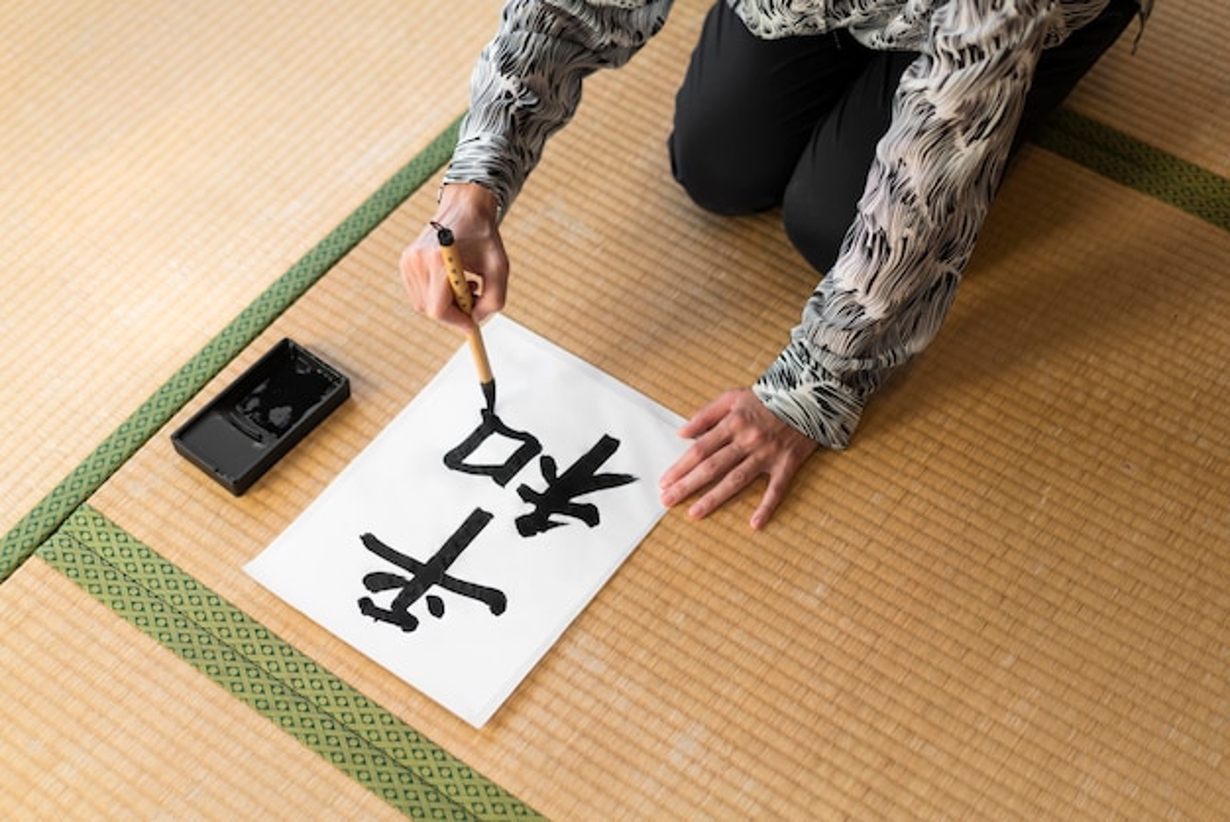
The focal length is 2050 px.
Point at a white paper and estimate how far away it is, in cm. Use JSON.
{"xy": [498, 549], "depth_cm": 171.6}
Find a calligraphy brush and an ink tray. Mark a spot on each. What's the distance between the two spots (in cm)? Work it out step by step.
Calligraphy brush: at (468, 309), depth ~ 163.9 cm
Ink tray: at (262, 415), depth ~ 176.5 cm
Gap in the image plane ~ 20.5 cm
Depth gap = 176.5 - 163.9 = 12.6 cm
Distance = sqrt(gap in the image plane**2 + depth gap**2) = sqrt(20.5**2 + 12.6**2) = 24.1 cm
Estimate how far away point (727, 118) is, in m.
1.866
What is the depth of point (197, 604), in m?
1.693
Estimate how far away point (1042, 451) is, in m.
1.792
